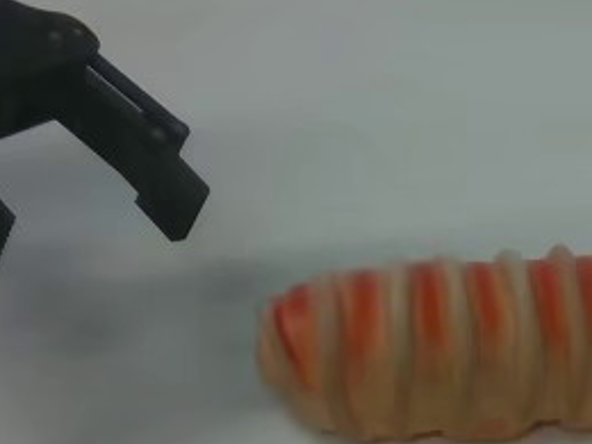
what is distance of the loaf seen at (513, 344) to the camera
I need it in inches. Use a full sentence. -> The loaf seen at (513, 344) has a depth from the camera of 14.9 inches.
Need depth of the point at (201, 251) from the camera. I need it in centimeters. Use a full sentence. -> The distance between the lens and the point at (201, 251) is 52.9 centimeters.
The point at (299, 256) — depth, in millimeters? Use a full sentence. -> The point at (299, 256) is at a depth of 520 millimeters.
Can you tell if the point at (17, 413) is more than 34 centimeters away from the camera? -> yes
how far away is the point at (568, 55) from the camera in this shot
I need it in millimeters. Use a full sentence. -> Seen from the camera, the point at (568, 55) lies at a depth of 697 millimeters.
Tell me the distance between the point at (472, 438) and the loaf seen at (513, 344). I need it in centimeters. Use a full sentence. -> From the point at (472, 438) to the loaf seen at (513, 344) it is 3.6 centimeters.
